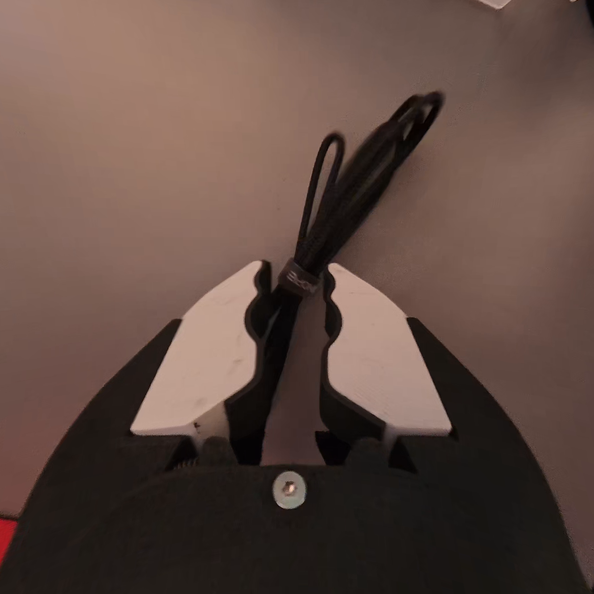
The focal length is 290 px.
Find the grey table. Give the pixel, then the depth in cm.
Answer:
[139,126], 15.2 cm

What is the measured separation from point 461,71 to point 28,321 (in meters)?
0.281

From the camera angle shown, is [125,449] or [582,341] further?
[582,341]

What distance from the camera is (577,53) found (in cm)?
14.9

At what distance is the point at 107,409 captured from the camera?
0.225 feet

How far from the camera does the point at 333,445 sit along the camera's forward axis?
0.650 ft

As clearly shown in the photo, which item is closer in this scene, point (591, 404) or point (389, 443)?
point (389, 443)

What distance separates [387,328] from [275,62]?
0.148 m

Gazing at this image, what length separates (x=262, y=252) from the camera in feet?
0.555

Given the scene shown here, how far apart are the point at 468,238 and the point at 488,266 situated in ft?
0.071

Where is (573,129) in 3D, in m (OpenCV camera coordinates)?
(0.153, -0.093, 0.157)

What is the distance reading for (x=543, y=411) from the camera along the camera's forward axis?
0.196 metres

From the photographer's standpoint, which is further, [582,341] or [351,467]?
[582,341]

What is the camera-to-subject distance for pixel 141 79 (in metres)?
0.147

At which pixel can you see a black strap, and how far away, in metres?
(299,277), 0.141 metres

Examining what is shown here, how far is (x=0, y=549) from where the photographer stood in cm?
18.3

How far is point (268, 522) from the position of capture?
48 mm

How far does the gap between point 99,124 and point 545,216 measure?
25.3cm

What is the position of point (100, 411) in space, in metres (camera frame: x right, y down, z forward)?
(-0.045, 0.026, 0.068)
